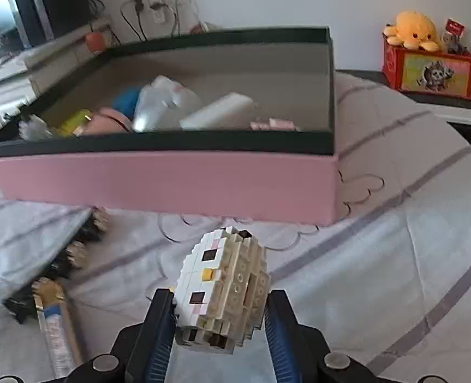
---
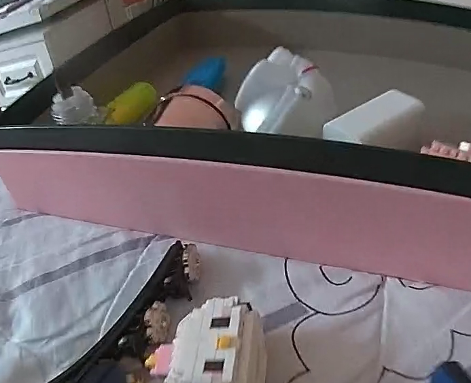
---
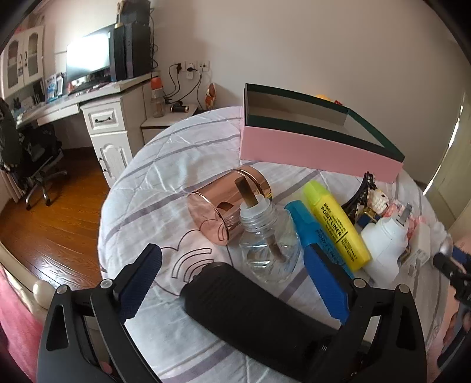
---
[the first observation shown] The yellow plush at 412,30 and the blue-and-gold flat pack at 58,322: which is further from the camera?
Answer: My answer is the yellow plush.
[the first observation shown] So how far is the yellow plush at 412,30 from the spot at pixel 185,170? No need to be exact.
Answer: About 1052 mm apart.
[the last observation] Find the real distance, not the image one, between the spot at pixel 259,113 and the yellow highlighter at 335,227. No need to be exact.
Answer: Estimated: 289 mm.
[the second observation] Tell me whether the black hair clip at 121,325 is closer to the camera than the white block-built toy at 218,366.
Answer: no
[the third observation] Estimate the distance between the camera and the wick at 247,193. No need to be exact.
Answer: That's 110 mm.
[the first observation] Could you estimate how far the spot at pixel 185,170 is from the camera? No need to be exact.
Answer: It's 184 mm away.
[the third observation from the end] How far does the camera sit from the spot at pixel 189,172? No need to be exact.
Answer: Looks like 184 mm.
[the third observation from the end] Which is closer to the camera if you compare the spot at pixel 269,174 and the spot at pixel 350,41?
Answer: The spot at pixel 269,174 is closer to the camera.
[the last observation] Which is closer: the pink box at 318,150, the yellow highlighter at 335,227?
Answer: It's the yellow highlighter.
